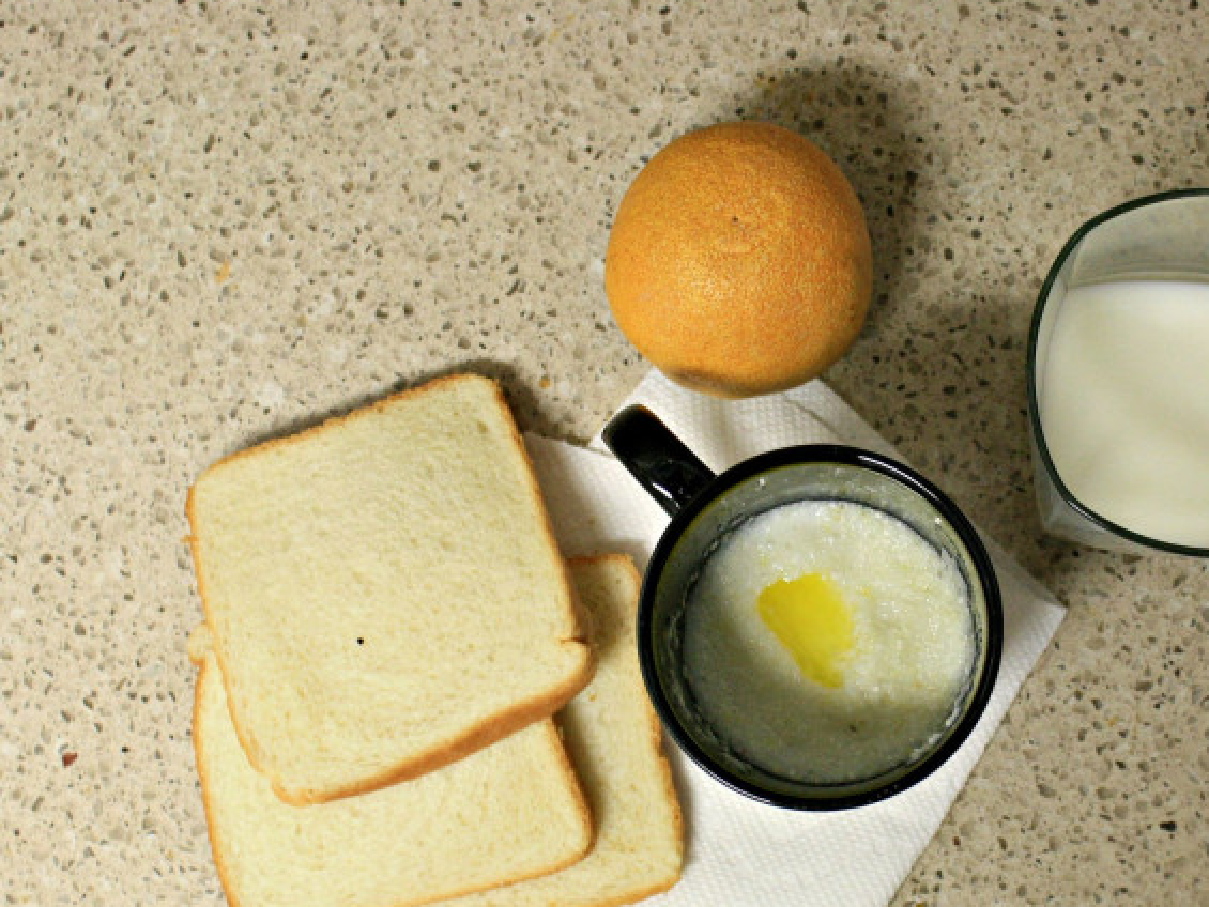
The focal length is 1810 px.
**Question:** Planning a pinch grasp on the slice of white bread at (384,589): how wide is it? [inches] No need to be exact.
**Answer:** approx. 5 inches

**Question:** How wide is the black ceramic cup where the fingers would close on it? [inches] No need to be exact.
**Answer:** approx. 4 inches

